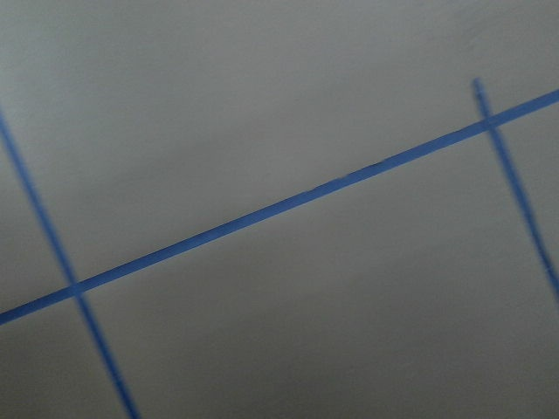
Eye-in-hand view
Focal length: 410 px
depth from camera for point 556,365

About 35.5 cm

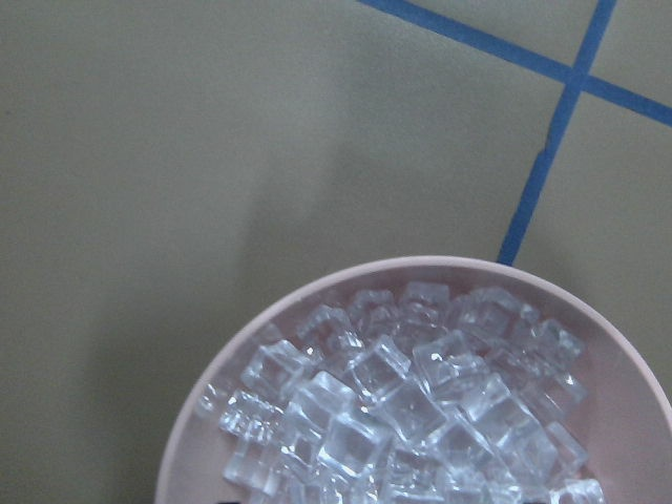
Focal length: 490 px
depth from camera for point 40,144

About 26.9 cm

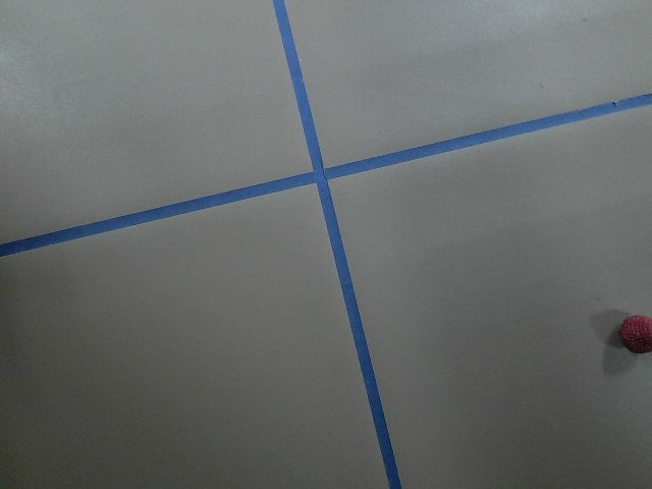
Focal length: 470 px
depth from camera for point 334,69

About 40.9 cm

